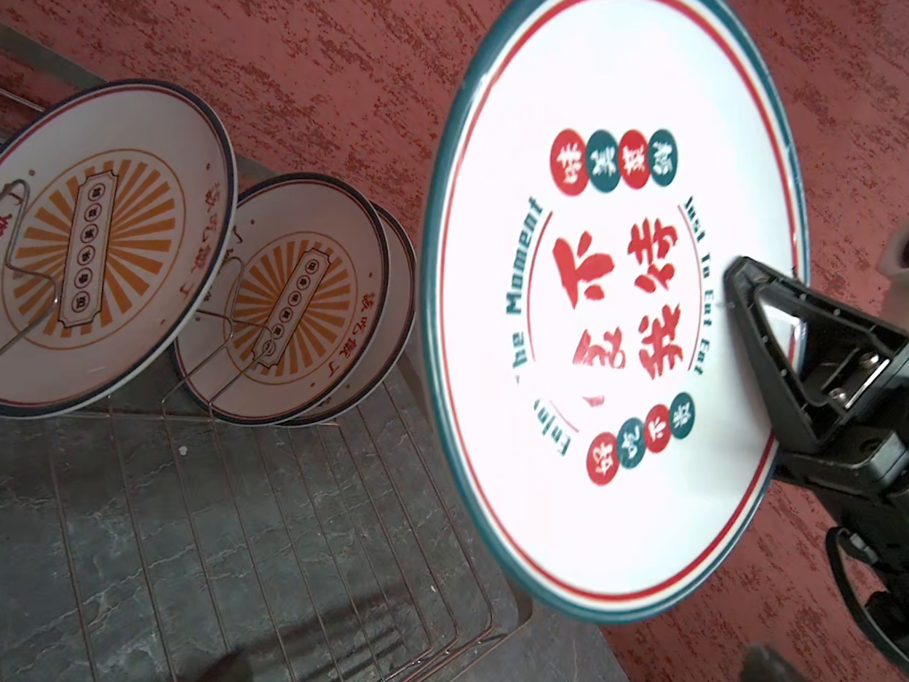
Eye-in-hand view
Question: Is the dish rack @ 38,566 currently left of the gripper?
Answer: Yes

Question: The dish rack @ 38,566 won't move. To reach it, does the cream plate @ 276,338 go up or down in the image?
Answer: down

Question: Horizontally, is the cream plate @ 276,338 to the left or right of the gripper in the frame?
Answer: left

